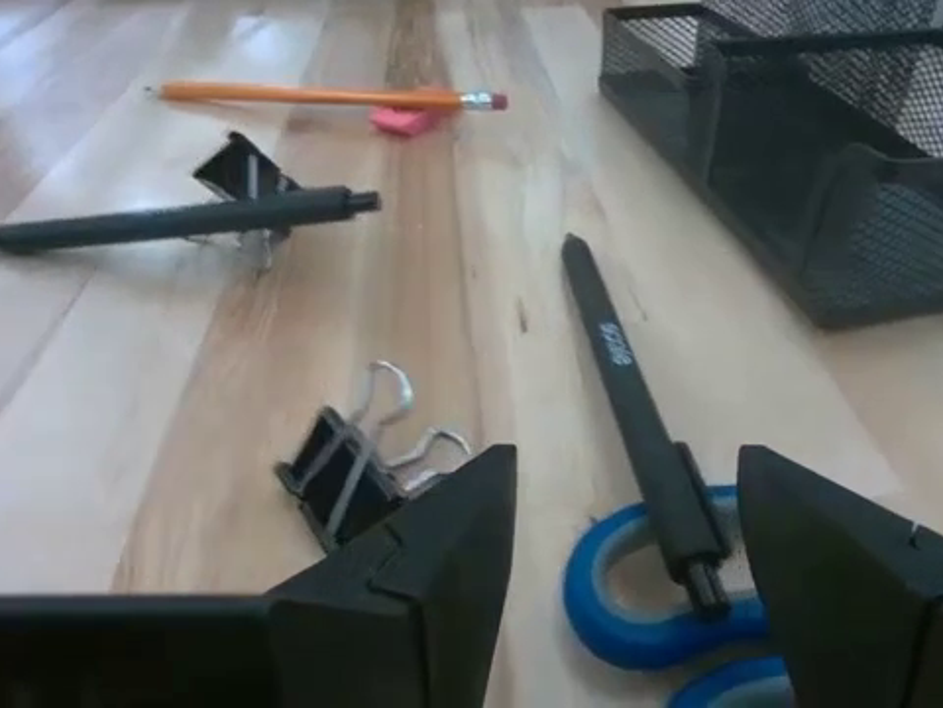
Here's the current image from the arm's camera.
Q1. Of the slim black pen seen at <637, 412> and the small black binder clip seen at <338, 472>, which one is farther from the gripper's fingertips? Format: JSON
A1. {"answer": "small black binder clip"}

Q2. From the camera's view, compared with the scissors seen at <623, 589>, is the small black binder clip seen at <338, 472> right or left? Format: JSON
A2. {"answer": "left"}

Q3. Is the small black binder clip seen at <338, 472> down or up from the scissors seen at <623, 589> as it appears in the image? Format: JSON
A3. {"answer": "up"}

